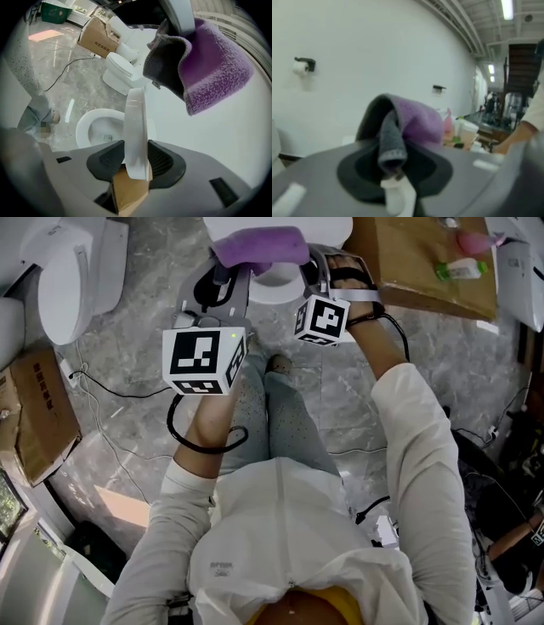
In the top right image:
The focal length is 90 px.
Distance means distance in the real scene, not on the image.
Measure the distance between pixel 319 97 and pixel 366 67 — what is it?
1.763ft

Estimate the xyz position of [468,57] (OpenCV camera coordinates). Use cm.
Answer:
(203.1, -153.1, 237.3)

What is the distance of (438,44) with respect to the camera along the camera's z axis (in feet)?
4.368

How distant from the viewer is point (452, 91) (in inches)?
75.57

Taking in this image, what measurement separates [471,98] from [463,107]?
0.900 metres

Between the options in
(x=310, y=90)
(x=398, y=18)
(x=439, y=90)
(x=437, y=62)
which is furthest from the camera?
(x=439, y=90)

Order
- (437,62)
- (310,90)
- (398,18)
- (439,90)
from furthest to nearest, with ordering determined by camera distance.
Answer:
1. (439,90)
2. (437,62)
3. (398,18)
4. (310,90)

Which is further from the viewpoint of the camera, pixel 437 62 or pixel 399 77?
pixel 437 62

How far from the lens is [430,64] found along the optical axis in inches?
51.15

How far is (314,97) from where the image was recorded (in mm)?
516

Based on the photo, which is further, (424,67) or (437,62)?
(437,62)

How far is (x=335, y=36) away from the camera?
0.465m

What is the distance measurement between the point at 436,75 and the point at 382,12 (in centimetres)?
123.8

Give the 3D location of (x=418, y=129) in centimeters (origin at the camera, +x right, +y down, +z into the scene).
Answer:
(1.4, 2.9, 12.1)

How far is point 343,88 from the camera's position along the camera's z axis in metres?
0.666

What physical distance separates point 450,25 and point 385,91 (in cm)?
227.7

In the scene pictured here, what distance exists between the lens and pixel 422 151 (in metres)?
0.081

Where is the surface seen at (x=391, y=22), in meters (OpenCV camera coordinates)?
(-0.154, -1.019, 0.744)

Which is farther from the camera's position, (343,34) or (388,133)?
(343,34)

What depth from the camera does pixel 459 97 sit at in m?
2.250

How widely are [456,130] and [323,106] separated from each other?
3.573 ft

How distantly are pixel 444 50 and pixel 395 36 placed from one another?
3.716 feet

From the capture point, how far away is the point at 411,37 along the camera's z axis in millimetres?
966
